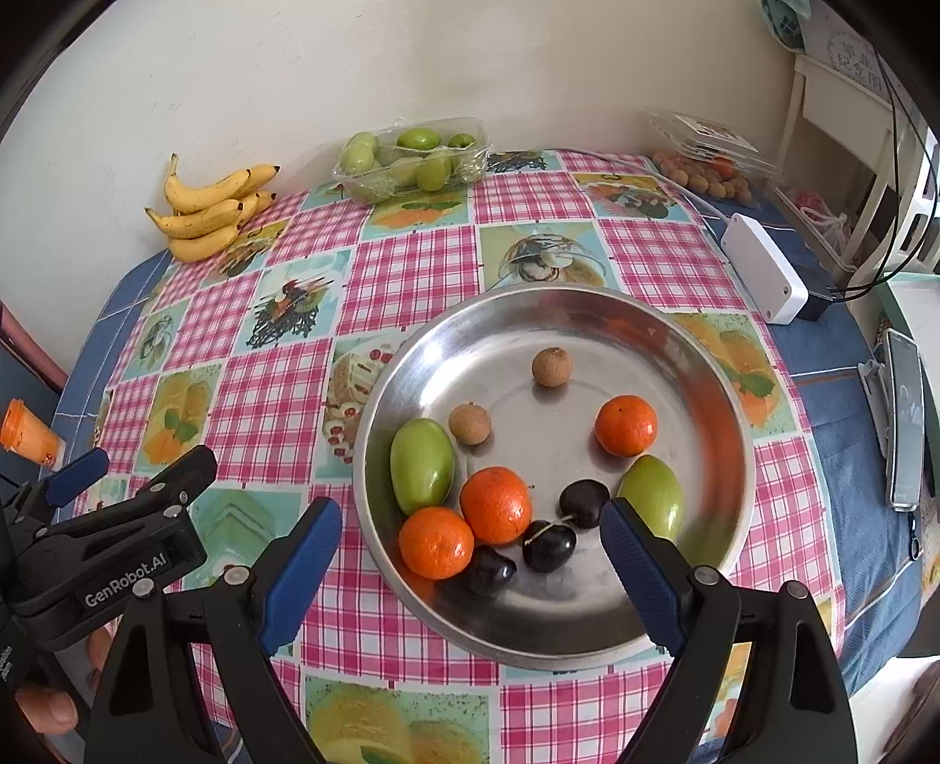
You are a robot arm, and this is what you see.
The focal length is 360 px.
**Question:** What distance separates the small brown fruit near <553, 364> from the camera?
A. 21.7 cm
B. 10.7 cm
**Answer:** A

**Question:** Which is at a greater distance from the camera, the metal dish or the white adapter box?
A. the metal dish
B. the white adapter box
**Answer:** B

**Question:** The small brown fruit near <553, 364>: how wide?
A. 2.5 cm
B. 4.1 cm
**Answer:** A

